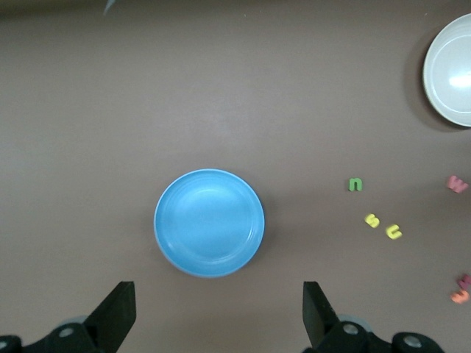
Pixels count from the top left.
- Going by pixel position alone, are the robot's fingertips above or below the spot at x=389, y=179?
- below
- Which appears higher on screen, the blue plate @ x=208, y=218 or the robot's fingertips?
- the blue plate @ x=208, y=218
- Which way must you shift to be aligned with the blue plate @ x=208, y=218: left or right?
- left
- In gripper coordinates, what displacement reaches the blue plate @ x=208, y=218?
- left: 44 mm, down: 43 mm, forward: 365 mm
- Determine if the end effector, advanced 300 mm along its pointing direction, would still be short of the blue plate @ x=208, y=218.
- yes
